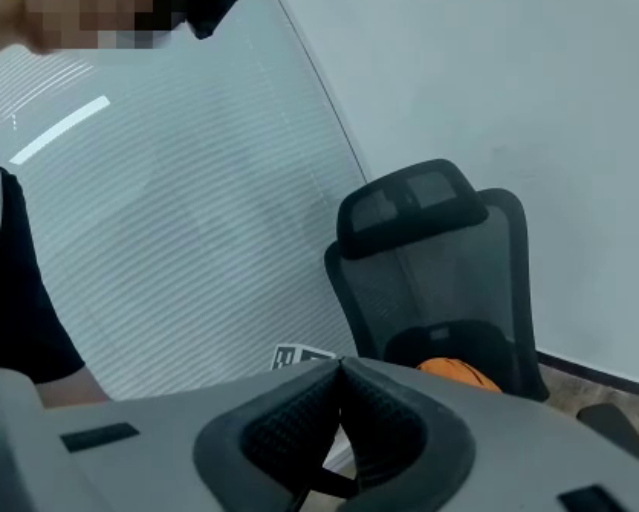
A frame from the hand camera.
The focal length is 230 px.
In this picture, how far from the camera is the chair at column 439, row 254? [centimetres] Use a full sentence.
The range from the camera to the chair at column 439, row 254 is 51.7 centimeters.

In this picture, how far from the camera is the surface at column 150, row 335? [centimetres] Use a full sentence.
The range from the camera to the surface at column 150, row 335 is 55.1 centimeters.

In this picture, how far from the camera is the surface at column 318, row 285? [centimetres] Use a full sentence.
The range from the camera to the surface at column 318, row 285 is 71.3 centimeters.

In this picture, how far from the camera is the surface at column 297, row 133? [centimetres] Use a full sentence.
The range from the camera to the surface at column 297, row 133 is 64.0 centimeters.

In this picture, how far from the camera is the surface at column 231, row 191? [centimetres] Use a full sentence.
The range from the camera to the surface at column 231, row 191 is 59.4 centimeters.

